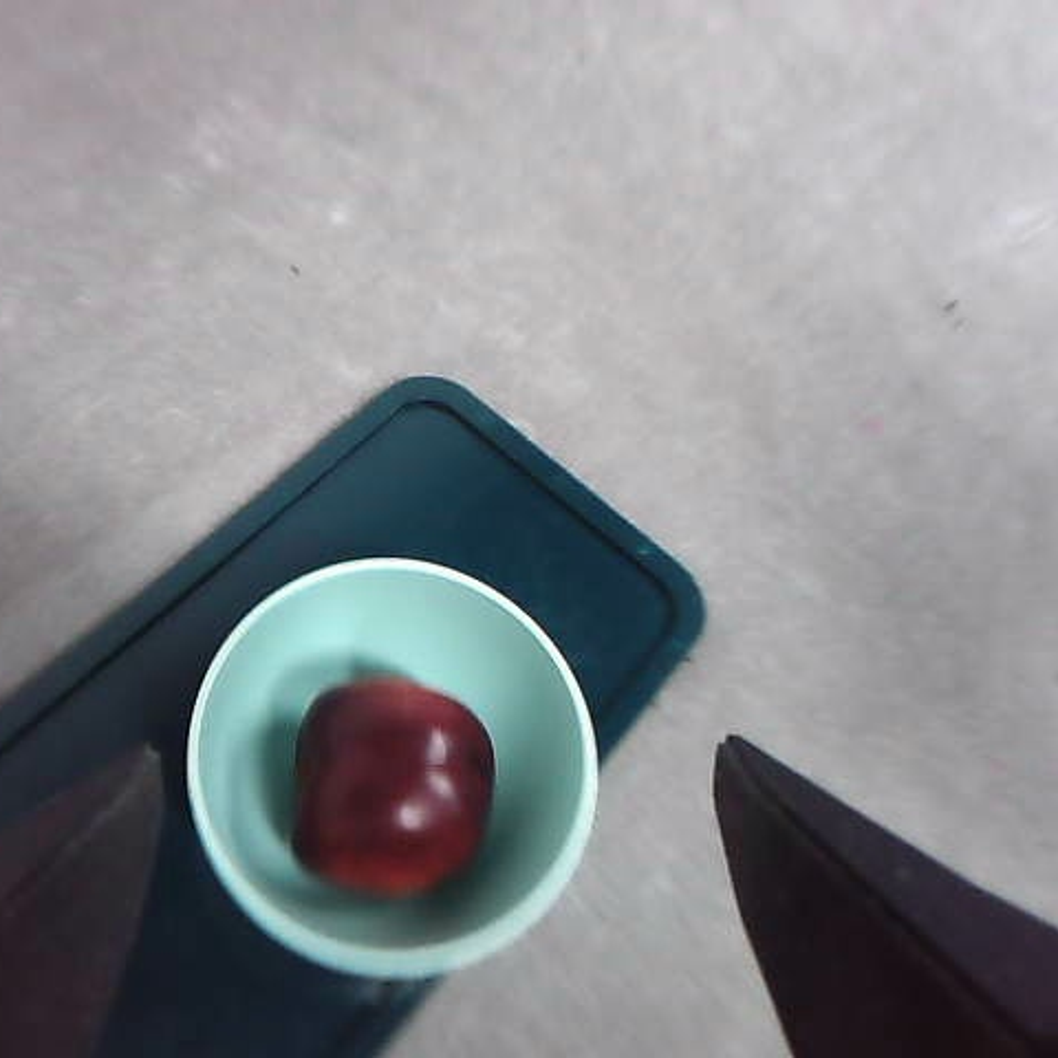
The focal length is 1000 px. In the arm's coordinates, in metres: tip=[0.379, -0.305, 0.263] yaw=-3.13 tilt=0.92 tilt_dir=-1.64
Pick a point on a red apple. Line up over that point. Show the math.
Red apple: at (393, 754)
Where the gripper would land: (366, 1008)
Error right in the picture: about 0.003 m
Error up in the picture: about 0.061 m
Picture right, in the arm's axes = (cos(yaw), sin(yaw)) = (cos(-3.13), sin(-3.13)) = (-1.000, -0.012)
Picture up, in the arm's axes = (-sin(yaw), cos(yaw)) = (0.012, -1.000)
Move = error right * picture right + error up * picture up = 0.003 * (-1.000, -0.012) + 0.061 * (0.012, -1.000) = (-0.002, -0.061) m
Target = tip + move = (0.379, -0.305) + (-0.002, -0.061) = (0.377, -0.366) m
Distance to move = sqrt((-0.002)^2 + (-0.061)^2) = 0.061 m
Lined up before the move (within 0.02 m)? 0.061 >= 0.02, so no
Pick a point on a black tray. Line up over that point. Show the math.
Black tray: at (422, 474)
Where the gripper would land: (366, 1008)
Error right in the picture: about 0.014 m
Error up in the picture: about 0.196 m
Picture right, in the arm's axes = (cos(yaw), sin(yaw)) = (cos(-3.13), sin(-3.13)) = (-1.000, -0.012)
Picture up, in the arm's axes = (-sin(yaw), cos(yaw)) = (0.012, -1.000)
Move = error right * picture right + error up * picture up = 0.014 * (-1.000, -0.012) + 0.196 * (0.012, -1.000) = (-0.012, -0.196) m
Target = tip + move = (0.379, -0.305) + (-0.012, -0.196) = (0.367, -0.501) m
Distance to move = sqrt((-0.012)^2 + (-0.196)^2) = 0.196 m
Lined up before the move (within 0.02 m)? 0.196 >= 0.02, so no
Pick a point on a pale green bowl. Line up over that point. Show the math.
Pale green bowl: at (422, 622)
Where the gripper would land: (366, 1008)
Error right in the picture: about 0.012 m
Error up in the picture: about 0.115 m
Picture right, in the arm's axes = (cos(yaw), sin(yaw)) = (cos(-3.13), sin(-3.13)) = (-1.000, -0.012)
Picture up, in the arm's axes = (-sin(yaw), cos(yaw)) = (0.012, -1.000)
Move = error right * picture right + error up * picture up = 0.012 * (-1.000, -0.012) + 0.115 * (0.012, -1.000) = (-0.011, -0.115) m
Target = tip + move = (0.379, -0.305) + (-0.011, -0.115) = (0.368, -0.420) m
Distance to move = sqrt((-0.011)^2 + (-0.115)^2) = 0.116 m
Lined up before the move (within 0.02 m)? 0.116 >= 0.02, so no
